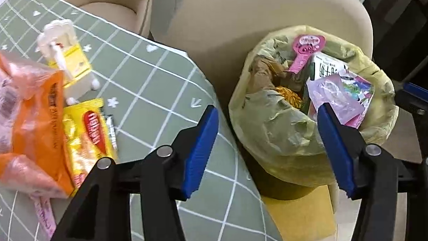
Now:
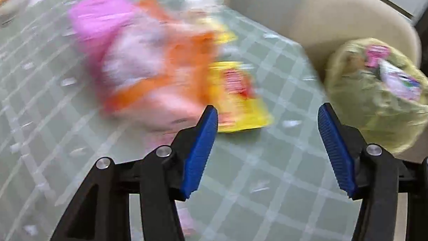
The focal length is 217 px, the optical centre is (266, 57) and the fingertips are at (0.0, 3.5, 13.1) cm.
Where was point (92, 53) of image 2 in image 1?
out of view
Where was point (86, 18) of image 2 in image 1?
out of view
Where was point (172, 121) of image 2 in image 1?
[35, 191]
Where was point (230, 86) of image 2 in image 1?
[90, 136]
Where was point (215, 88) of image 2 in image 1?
[69, 145]
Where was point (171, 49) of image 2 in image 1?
[21, 107]
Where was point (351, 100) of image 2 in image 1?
[258, 132]
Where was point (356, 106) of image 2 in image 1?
[265, 142]
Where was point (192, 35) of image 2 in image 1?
[40, 84]
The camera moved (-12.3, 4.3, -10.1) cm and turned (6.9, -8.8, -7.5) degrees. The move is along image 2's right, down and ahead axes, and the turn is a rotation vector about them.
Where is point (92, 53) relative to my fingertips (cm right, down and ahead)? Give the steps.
In image 1: out of view, so can't triangulate
Estimated depth: about 18.2 cm
Right of the camera: about -19.4 cm
Down from the camera: about -0.4 cm
From the fingertips = (right, down, depth) - fingertips = (-19.4, -0.4, 18.2) - (0.0, 3.5, 13.1) = (-19.4, -3.9, 5.1) cm
Would closing now pinch that exact spot? no
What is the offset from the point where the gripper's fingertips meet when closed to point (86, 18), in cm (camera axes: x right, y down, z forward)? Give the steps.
In image 1: out of view, so can't triangulate
Estimated depth: about 17.6 cm
Right of the camera: about -20.1 cm
Down from the camera: about -4.3 cm
From the fingertips = (right, down, depth) - fingertips = (-20.1, -4.3, 17.6) - (0.0, 3.5, 13.1) = (-20.1, -7.8, 4.5) cm
Would closing now pinch that exact spot? no
